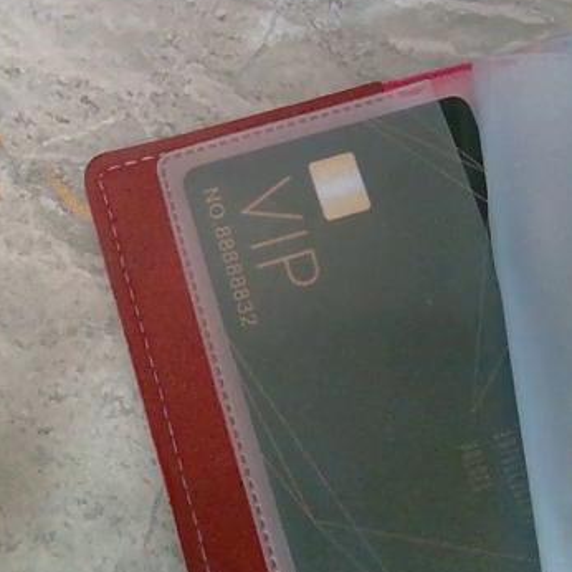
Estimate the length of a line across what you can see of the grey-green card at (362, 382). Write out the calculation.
Real size ≈ 4.5 cm
Opposite edges: (245, 401), (508, 359)
Size in the image = sqrt((508 - 245)^2 + (401 - 359)^2) = 266 px
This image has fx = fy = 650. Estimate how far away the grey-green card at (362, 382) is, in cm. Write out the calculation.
Depth = focal length * real size / size in the image = 650 * 4.5 / 266 = 11.0 cm
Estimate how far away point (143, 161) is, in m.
0.116
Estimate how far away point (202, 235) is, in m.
0.113
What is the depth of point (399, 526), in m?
0.104
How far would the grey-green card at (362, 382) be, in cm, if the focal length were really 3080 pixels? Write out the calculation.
Depth = focal length * real size / size in the image = 3080 * 4.5 / 266 = 52.1 cm
